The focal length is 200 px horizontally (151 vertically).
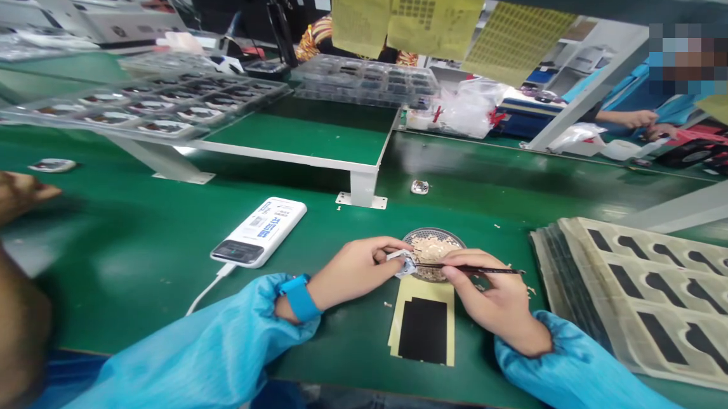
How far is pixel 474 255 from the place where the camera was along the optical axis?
0.697ft

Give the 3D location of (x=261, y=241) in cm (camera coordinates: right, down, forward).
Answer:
(-14.7, 7.2, 31.7)

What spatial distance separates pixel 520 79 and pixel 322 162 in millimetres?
531

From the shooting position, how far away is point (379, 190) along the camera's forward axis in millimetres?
441

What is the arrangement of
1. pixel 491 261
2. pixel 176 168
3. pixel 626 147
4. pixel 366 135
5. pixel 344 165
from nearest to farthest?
1. pixel 491 261
2. pixel 344 165
3. pixel 366 135
4. pixel 176 168
5. pixel 626 147

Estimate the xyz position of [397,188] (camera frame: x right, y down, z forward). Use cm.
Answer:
(8.0, -5.0, 44.6)

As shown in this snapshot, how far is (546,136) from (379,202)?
2.021ft

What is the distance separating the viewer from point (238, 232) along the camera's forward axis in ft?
1.088

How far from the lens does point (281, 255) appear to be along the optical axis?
1.094 ft

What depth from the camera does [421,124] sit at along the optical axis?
61.1 cm

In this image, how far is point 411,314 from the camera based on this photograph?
26.5 centimetres

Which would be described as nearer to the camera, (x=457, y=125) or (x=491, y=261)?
(x=491, y=261)

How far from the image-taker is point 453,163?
26.67 inches

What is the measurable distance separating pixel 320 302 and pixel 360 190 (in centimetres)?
21.3

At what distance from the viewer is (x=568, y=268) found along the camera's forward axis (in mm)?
254

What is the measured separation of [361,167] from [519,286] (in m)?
0.267

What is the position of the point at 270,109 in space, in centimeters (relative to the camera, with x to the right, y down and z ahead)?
(-17.6, -24.2, 40.2)

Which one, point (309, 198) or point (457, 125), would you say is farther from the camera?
point (457, 125)

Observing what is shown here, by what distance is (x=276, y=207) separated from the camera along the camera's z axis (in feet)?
1.188

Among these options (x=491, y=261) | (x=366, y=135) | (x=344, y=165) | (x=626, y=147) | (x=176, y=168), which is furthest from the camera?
(x=626, y=147)

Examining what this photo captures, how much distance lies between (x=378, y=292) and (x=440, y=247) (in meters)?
0.134

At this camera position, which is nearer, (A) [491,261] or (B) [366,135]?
(A) [491,261]

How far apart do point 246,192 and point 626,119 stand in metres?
1.408
